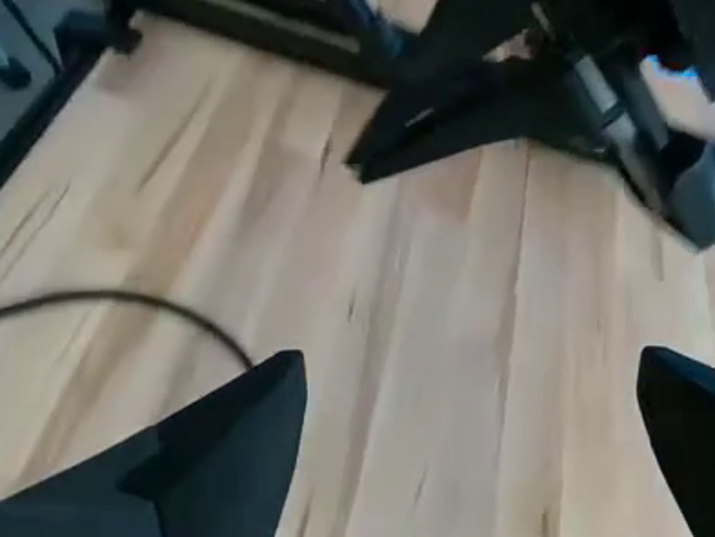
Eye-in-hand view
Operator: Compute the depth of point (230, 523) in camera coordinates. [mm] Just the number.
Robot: 74
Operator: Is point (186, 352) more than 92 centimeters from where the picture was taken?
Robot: No.
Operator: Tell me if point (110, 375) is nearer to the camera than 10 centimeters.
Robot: No.
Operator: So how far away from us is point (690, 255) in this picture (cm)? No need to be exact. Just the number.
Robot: 50
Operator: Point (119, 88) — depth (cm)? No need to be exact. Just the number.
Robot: 48
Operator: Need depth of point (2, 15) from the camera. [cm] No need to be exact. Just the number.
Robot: 157
